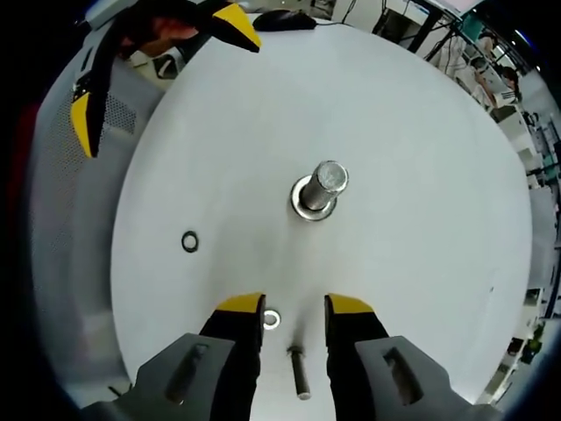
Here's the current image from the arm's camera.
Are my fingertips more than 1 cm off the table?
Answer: yes
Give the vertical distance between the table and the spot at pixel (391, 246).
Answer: 0.0 cm
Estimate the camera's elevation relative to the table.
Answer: 15.3 cm
